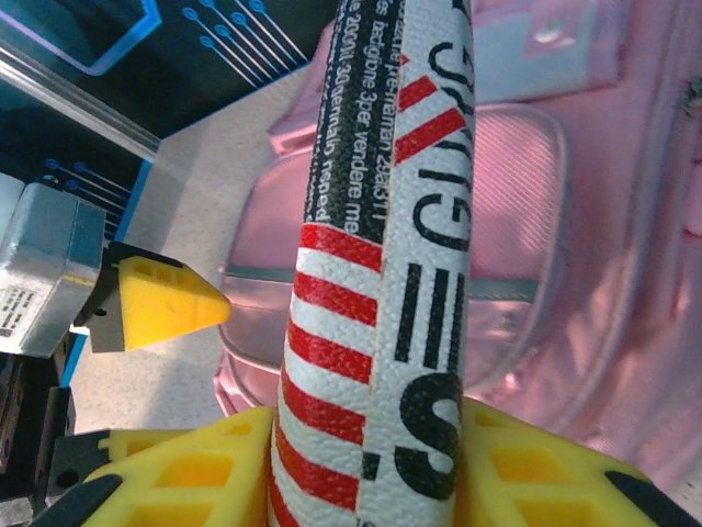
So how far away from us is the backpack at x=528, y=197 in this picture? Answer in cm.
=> It's roughly 18.0 cm from the lens.
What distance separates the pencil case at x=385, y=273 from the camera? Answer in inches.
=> Roughly 2.4 in from the viewpoint.
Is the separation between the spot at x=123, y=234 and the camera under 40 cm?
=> no
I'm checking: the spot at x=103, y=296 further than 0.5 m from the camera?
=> no
